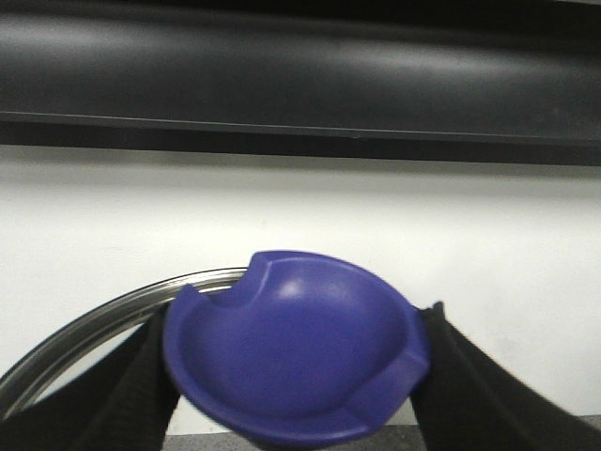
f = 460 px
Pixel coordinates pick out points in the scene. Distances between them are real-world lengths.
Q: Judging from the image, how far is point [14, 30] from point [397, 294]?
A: approx. 31.4 cm
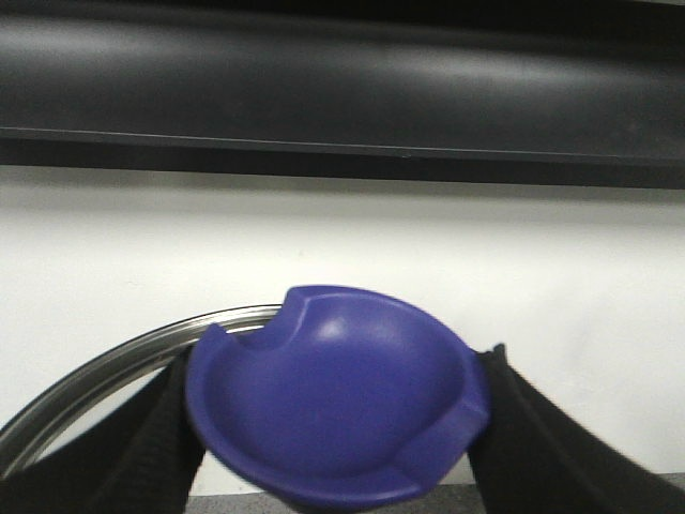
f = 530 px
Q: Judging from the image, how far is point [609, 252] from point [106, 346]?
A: approx. 41.9 cm
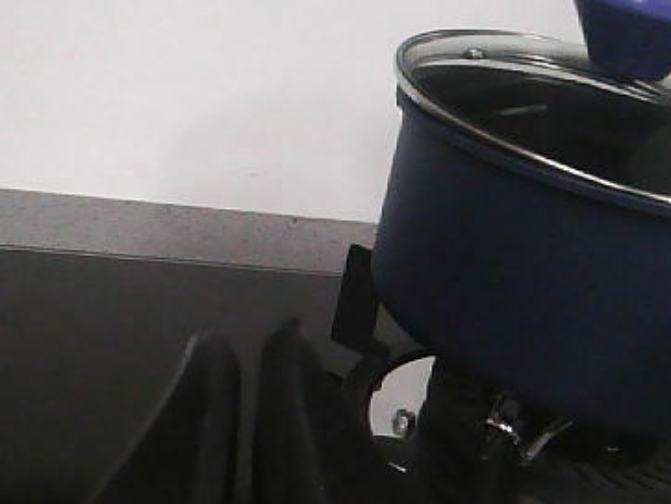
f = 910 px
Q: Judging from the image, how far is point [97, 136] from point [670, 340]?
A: approx. 38.4 cm
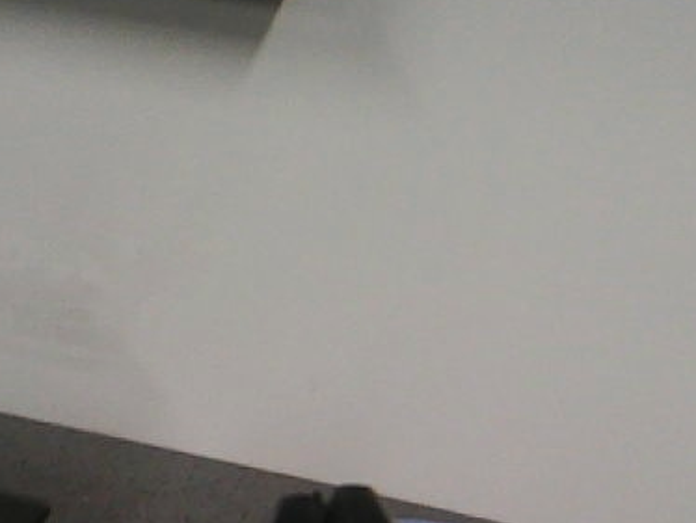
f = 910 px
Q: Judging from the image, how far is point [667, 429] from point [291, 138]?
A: approx. 26.9 cm
